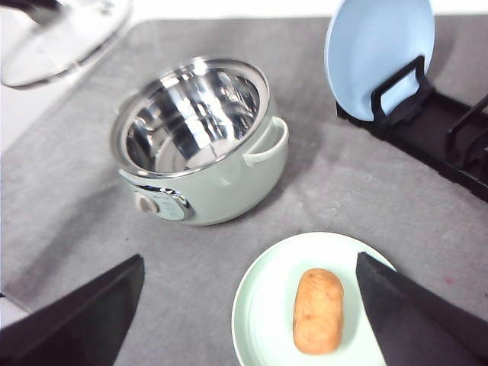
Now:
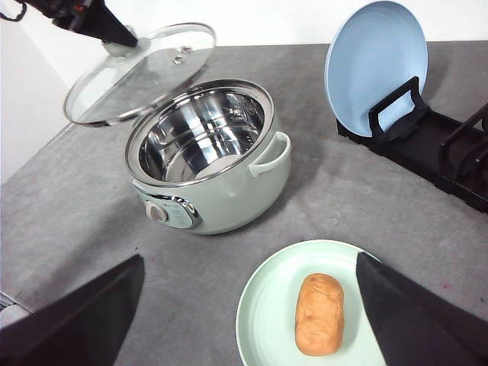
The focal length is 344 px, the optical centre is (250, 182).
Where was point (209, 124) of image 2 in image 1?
[200, 106]
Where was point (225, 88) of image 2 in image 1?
[217, 68]
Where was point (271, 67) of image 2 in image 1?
[266, 42]
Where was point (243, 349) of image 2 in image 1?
[239, 347]
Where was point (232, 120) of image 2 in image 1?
[225, 101]
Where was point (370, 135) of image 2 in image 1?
[371, 119]
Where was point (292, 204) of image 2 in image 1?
[289, 193]
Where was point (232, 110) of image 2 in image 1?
[224, 91]
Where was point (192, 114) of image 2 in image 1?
[181, 96]
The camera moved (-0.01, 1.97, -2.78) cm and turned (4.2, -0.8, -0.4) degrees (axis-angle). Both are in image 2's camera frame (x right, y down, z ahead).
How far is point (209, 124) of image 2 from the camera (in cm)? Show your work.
Match in image 1: (200, 106)
Lens distortion: small
Without the rotation = (200, 106) rotated by (-4.2, 0.8, 0.4) degrees = (206, 132)
Shift in y = 132 − 124 = 8 px, too small to triangulate
Depth by eye ≈ 60.4 cm
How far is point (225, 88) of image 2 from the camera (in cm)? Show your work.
Match in image 1: (217, 68)
Lens distortion: small
Without the rotation = (217, 68) rotated by (-4.2, 0.8, 0.4) degrees = (223, 95)
Shift in y = 95 − 88 = 7 px, too small to triangulate
Depth by eye ≈ 57.0 cm
